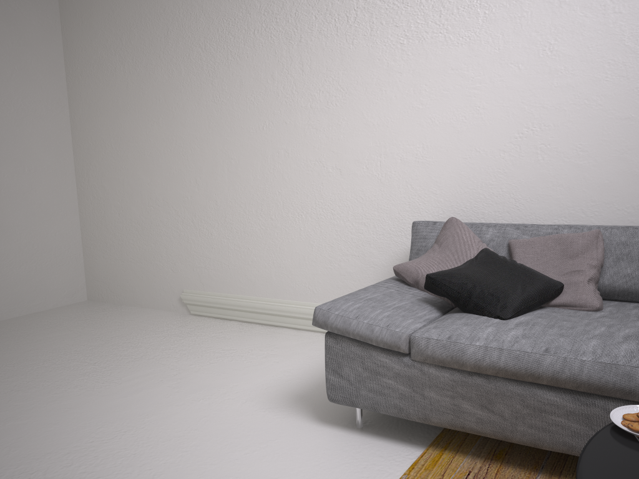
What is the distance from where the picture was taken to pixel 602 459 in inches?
42.3

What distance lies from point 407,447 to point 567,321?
75cm

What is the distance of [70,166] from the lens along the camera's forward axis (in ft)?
15.5

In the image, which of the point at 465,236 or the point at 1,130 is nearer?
the point at 465,236

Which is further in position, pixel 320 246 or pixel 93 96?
pixel 93 96

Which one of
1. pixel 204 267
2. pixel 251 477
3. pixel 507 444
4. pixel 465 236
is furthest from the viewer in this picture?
pixel 204 267

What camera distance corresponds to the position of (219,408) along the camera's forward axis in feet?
8.12

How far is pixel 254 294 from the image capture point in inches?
152

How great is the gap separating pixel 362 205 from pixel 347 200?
0.35 ft

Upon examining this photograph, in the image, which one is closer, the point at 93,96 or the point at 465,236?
the point at 465,236

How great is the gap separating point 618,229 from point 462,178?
88cm

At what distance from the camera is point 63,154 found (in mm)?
4669

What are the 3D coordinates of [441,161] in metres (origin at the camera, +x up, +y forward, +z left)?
(0.43, 3.04, -0.55)

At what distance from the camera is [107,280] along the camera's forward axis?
4.72 metres

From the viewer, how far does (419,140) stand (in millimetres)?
3093

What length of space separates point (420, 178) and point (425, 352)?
1.40 meters

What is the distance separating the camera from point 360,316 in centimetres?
212

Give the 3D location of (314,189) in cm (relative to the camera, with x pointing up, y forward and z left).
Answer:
(32, 350, 17)

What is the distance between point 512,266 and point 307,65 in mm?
1879

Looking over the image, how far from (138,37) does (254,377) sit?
2802 mm

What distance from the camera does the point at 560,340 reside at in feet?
5.89

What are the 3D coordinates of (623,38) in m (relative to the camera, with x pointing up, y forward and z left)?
(0.92, 2.52, -1.28)

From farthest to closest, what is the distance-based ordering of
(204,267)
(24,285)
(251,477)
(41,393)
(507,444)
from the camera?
(24,285) > (204,267) > (41,393) > (507,444) > (251,477)
